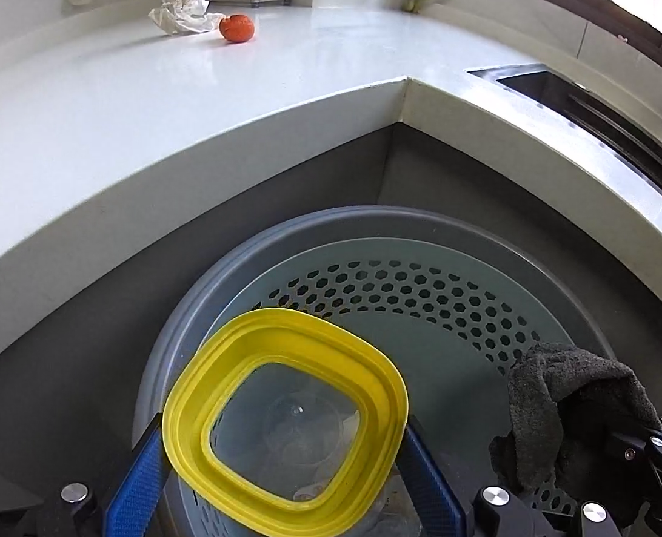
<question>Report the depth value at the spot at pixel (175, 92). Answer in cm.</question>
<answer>It's roughly 17.8 centimetres from the lens.</answer>
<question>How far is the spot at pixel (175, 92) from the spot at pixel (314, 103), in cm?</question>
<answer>Roughly 7.7 centimetres.</answer>
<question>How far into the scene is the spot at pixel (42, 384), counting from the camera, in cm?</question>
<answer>Close to 12.5 centimetres.</answer>
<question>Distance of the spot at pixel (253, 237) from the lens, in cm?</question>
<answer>20.0 centimetres or so.</answer>
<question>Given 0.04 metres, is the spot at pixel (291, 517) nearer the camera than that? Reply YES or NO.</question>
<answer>NO</answer>
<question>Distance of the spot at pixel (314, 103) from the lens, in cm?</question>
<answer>Around 17.8 centimetres.</answer>
